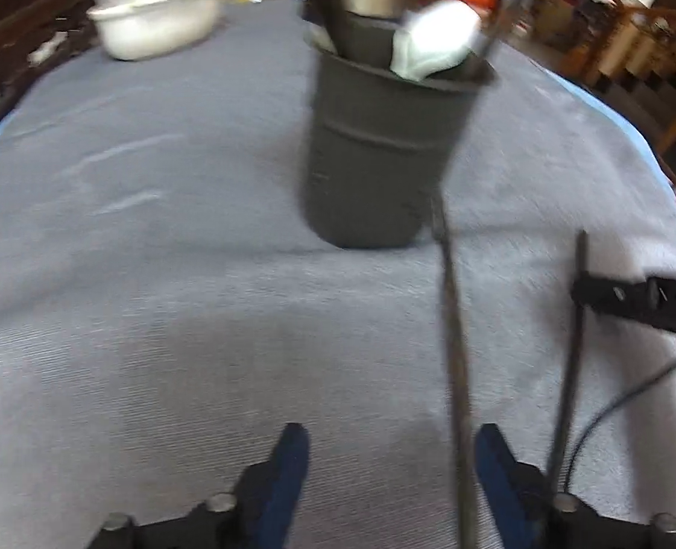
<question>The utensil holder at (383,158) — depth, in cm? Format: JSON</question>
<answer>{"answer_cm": 15.4}</answer>
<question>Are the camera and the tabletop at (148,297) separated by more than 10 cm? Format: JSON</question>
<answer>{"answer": true}</answer>
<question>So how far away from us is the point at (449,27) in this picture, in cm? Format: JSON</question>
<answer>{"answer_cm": 15.3}</answer>
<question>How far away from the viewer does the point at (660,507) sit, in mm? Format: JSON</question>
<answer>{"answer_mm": 120}</answer>
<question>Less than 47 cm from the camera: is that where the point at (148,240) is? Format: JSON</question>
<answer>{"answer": true}</answer>
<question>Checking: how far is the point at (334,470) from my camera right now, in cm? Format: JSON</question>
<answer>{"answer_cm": 13.2}</answer>
